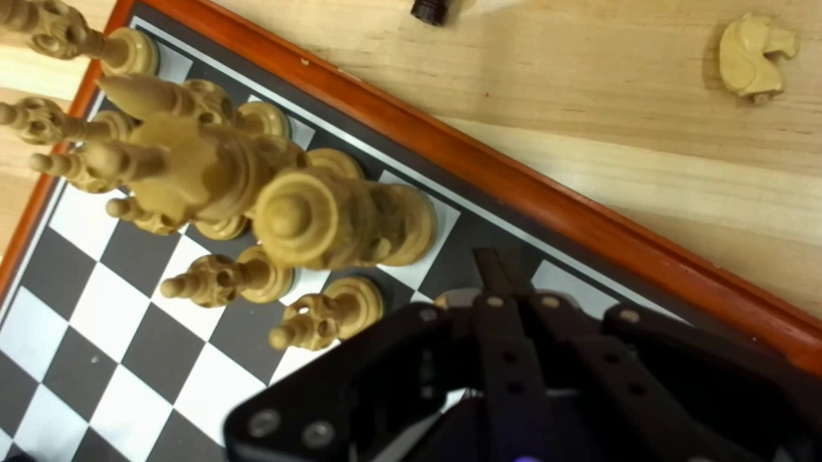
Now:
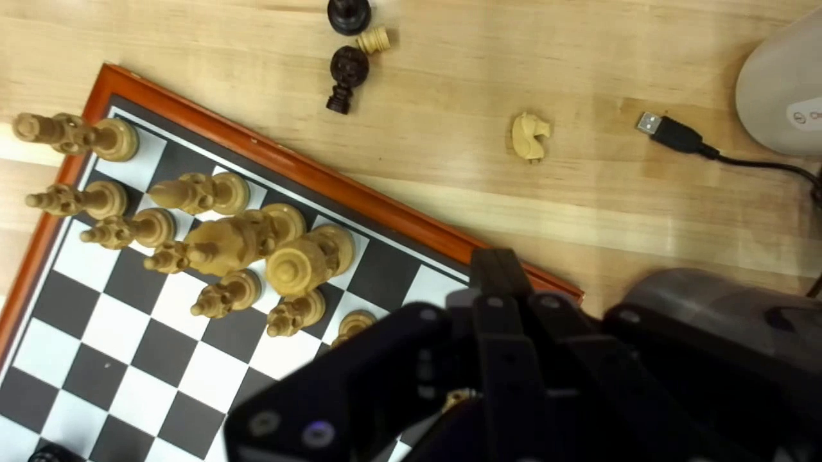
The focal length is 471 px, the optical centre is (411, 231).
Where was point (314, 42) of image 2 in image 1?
out of view
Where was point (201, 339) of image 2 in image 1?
[210, 340]
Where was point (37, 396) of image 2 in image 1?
[15, 388]
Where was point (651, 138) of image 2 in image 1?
out of view
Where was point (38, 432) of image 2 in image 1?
[11, 436]
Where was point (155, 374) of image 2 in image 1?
[149, 381]
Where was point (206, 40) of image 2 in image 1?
out of view
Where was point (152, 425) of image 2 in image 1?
[138, 451]
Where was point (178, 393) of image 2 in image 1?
[173, 412]
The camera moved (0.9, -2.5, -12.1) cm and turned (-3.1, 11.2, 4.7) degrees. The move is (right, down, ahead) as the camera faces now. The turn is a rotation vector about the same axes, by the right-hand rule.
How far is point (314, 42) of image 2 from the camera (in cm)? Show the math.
In image 1: out of view, so can't triangulate
Estimated depth: about 33.9 cm
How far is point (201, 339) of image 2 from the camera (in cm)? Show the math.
In image 1: (210, 340)
Lens distortion: small
Without the rotation = (210, 340) rotated by (3.1, -11.2, -4.7) degrees = (103, 345)
Parallax in x = 103 - 201 = -98 px
Pixels from centre = 103 - 411 = -308 px
Depth = (focal length * move right - pixels from centre * move ahead) / parallax = (471 * 0.9 - (-308) * (-12.1)) / (-98) = (423.9 - 3726.8) / (-98) = -3302.9 / (-98) = 33.7 cm
